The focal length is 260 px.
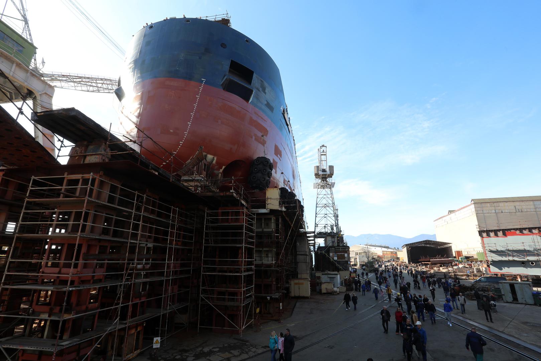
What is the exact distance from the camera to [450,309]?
13266 millimetres

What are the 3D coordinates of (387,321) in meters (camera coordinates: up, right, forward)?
(-6.80, 5.62, 12.41)

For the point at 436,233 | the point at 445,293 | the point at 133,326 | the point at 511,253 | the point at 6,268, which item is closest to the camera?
the point at 6,268

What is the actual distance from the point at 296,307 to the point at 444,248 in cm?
6758

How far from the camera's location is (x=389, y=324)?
14055 mm

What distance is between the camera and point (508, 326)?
13.0m

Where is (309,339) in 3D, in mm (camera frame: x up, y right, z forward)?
(-7113, 1762, 11508)

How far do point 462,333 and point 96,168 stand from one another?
17139 millimetres

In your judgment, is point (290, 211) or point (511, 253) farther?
point (511, 253)

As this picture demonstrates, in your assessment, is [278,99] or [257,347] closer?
[257,347]

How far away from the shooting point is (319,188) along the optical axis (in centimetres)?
5394

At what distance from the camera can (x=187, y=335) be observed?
12.0 meters

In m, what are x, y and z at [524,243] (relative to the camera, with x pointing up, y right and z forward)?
(-9.36, 37.93, 38.47)

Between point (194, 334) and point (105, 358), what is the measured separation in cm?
457

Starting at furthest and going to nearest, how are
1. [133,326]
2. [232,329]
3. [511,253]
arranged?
[511,253] > [232,329] > [133,326]

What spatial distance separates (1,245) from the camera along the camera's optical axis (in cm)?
1008

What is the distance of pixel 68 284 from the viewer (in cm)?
672

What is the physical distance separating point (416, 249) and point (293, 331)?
69.6 meters

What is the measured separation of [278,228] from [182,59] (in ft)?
42.0

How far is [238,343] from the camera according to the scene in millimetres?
10898

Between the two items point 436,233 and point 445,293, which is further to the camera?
point 436,233

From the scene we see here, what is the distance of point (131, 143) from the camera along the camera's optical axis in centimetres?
1614

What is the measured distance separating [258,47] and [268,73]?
2.08 meters
